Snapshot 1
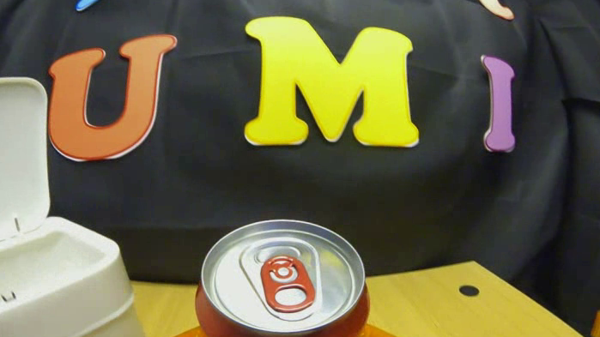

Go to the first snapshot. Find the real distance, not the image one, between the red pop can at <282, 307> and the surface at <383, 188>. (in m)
0.48
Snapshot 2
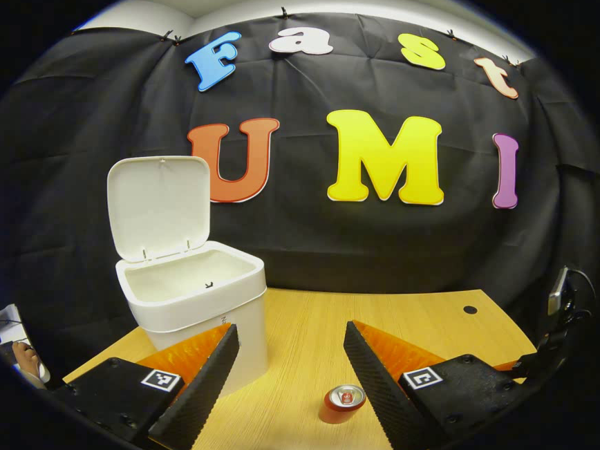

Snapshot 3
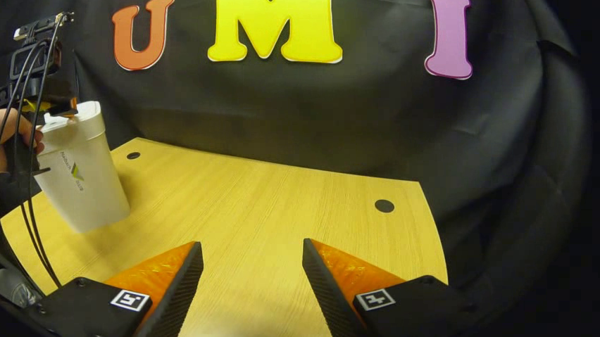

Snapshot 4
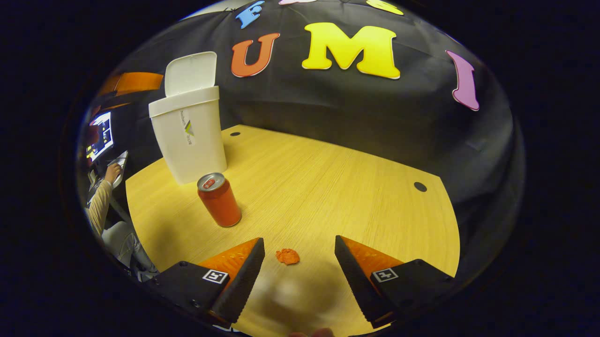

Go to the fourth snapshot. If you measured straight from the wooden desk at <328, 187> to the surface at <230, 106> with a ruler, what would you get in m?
0.67
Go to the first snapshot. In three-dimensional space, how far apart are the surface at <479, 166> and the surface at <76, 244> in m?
0.76
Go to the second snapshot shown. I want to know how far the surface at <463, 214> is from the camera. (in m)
0.54
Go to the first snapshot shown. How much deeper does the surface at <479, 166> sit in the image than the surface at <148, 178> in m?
0.10
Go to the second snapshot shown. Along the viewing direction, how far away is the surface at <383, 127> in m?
0.54
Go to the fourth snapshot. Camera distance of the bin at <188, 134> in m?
0.27
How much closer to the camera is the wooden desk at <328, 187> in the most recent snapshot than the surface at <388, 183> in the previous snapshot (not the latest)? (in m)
0.26
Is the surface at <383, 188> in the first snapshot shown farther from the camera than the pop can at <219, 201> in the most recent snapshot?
Yep
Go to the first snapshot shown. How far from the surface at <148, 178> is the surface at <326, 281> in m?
0.48
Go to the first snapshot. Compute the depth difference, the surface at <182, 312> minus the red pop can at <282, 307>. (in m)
0.36
